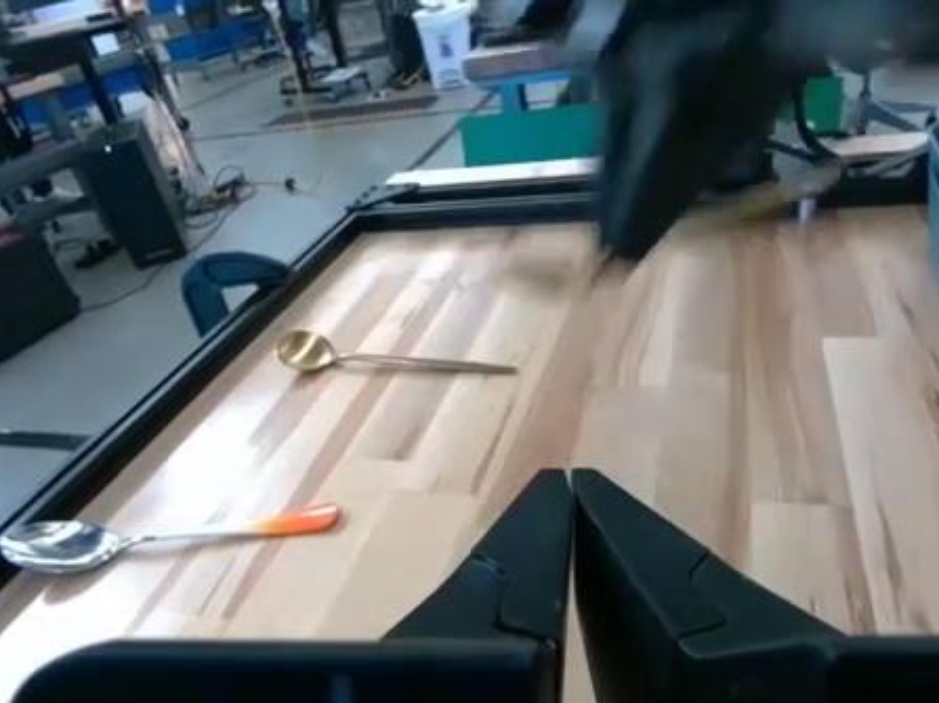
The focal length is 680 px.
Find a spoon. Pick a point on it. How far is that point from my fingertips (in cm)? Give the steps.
Where the fingertips would meet: pixel (571, 502), depth ≈ 11.0 cm
Spoon: pixel (45, 546), depth ≈ 34.3 cm
Forward = object depth − fingertip depth = 34.3 − 11.0 = 23.3 cm
Right of the fingertips ≈ -24.6 cm
Down from the fingertips ≈ 6.4 cm
Straight-line distance = √(forward² + right² + down²) = √(23.3² + (-24.6)² + 6.4²) = 34.5 cm
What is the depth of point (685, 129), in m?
0.212
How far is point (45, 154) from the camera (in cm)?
318.2
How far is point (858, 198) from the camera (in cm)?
55.3
